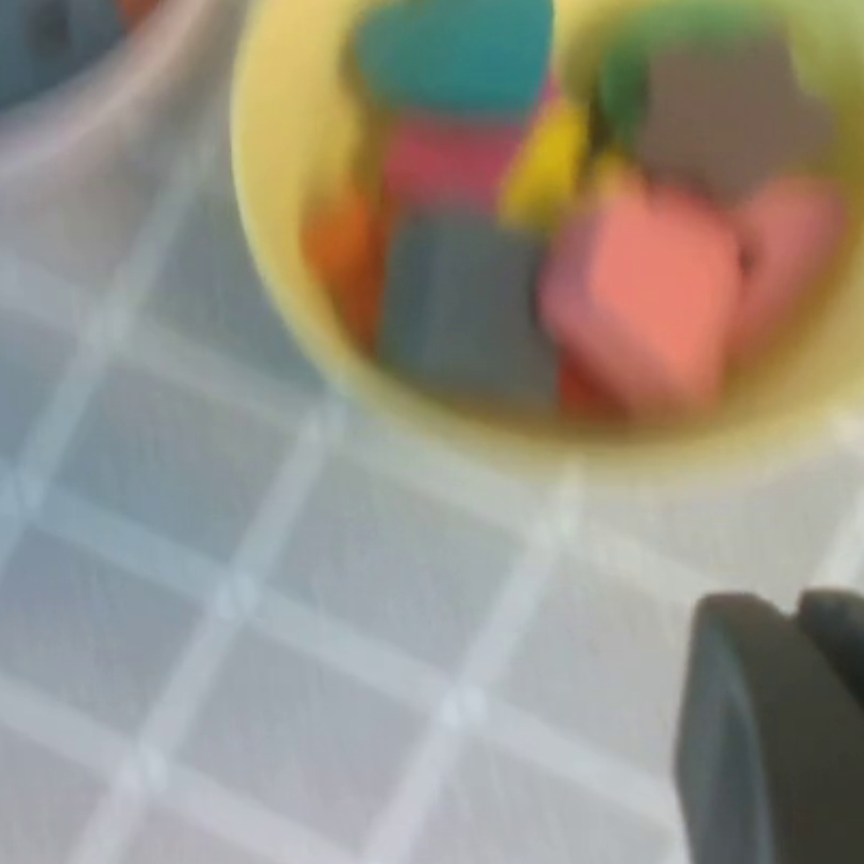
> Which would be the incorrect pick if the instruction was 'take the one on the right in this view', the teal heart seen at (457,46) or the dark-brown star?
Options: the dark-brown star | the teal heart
the teal heart
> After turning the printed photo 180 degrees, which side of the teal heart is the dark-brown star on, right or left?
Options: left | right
left
